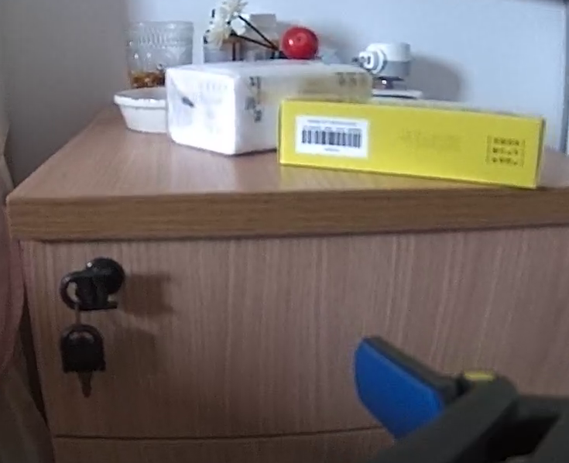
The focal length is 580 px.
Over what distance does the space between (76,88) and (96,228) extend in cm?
46.5

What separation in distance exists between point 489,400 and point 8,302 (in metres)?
0.502

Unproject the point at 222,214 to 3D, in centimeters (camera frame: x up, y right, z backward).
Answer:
(0.9, -3.2, -30.0)

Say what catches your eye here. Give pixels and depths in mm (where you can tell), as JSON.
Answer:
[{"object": "yellow box", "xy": [413, 152], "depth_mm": 331}, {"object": "white tissue pack", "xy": [227, 117], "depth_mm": 367}, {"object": "glass", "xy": [159, 50]}, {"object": "wooden nightstand", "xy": [319, 190], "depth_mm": 306}]

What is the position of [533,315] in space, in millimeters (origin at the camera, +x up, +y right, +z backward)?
(-58, 173, -365)

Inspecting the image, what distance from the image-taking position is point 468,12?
758 millimetres

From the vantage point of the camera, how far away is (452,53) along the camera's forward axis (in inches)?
30.49

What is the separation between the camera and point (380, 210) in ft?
1.027

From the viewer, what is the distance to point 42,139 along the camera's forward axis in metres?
0.695

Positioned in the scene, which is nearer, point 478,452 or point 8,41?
point 478,452

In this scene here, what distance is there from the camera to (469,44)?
0.774 metres

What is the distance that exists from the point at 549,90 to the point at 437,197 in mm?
644

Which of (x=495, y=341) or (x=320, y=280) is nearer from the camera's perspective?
(x=320, y=280)

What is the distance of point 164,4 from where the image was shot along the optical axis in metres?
0.675

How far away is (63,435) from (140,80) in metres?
0.375

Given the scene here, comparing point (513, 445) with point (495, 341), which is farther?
point (495, 341)

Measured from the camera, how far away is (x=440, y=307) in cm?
35.0

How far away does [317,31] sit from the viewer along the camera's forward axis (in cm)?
72.6
